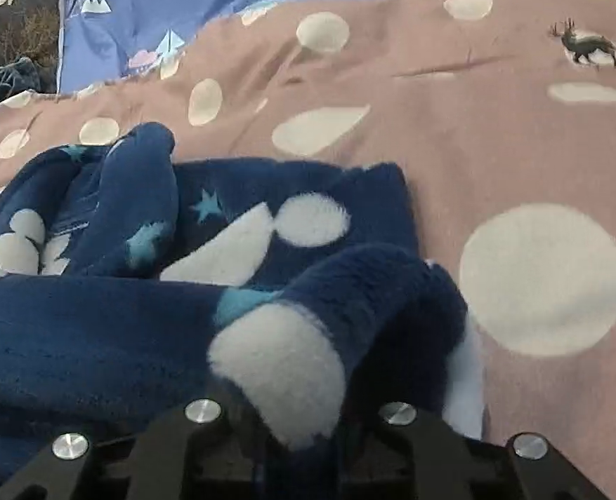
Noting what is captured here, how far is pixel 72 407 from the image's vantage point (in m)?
0.10

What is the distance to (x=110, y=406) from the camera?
0.10 metres

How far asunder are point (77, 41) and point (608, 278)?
1.16 metres

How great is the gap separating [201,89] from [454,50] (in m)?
0.35

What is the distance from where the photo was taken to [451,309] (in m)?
0.11

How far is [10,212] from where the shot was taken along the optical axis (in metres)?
0.25

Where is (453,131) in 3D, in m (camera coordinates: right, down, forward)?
(0.080, -0.064, 0.223)

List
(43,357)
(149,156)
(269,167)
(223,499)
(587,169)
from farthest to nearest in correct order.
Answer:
(149,156) → (269,167) → (587,169) → (43,357) → (223,499)

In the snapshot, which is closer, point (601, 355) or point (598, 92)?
point (601, 355)

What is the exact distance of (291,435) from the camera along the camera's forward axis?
0.269 feet

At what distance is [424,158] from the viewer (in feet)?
0.68

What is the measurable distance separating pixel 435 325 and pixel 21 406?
0.12m

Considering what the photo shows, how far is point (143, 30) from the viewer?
89.2 centimetres

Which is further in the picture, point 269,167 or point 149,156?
point 149,156

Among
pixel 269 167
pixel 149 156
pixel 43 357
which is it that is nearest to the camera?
pixel 43 357

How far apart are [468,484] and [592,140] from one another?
19.8 cm

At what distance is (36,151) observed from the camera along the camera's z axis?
601mm

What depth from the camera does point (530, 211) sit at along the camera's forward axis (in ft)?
0.53

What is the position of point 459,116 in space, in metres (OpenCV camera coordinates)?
(0.090, -0.078, 0.235)

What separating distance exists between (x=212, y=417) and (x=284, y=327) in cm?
2.4

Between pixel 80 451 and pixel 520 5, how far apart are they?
1.963 ft

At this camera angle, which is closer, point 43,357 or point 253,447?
point 253,447

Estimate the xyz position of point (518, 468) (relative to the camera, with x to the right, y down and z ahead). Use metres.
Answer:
(0.038, 0.040, 0.065)
